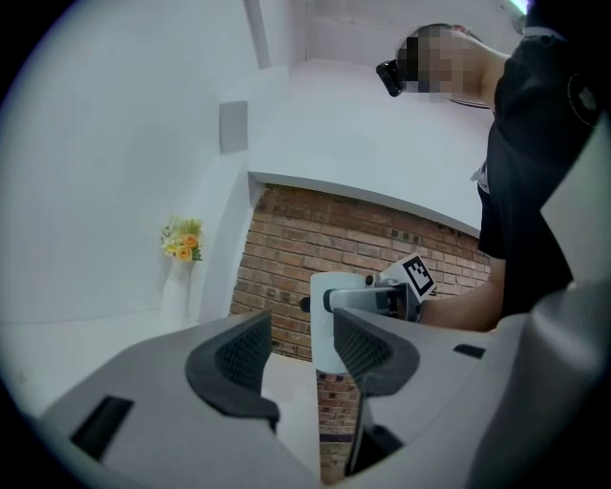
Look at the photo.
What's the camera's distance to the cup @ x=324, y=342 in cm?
15 centimeters.
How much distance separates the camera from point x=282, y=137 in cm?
50 centimeters.
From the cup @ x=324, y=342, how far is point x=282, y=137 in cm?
66 centimeters.
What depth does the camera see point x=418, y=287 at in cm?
16 centimeters.
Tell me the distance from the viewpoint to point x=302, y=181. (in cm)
61 centimeters.
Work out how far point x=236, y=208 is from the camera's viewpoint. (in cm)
58 centimeters.
